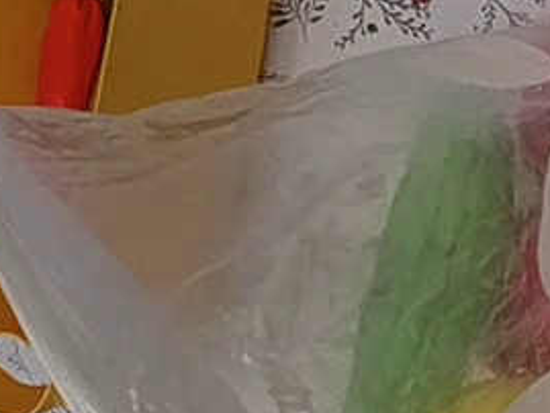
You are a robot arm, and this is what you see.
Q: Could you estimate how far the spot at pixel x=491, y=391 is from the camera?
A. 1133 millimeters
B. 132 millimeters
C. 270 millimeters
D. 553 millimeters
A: B.
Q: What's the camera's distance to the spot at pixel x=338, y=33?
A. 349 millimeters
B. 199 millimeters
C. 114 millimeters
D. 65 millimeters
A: A.
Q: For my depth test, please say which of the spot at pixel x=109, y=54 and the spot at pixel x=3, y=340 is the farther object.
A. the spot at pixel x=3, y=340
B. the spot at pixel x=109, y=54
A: A.
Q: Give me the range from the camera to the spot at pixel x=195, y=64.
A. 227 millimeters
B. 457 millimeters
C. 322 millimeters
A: C.
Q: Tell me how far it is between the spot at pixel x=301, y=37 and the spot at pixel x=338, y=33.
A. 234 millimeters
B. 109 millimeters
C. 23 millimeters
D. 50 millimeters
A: C.
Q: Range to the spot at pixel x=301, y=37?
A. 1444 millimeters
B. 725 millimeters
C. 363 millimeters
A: C.
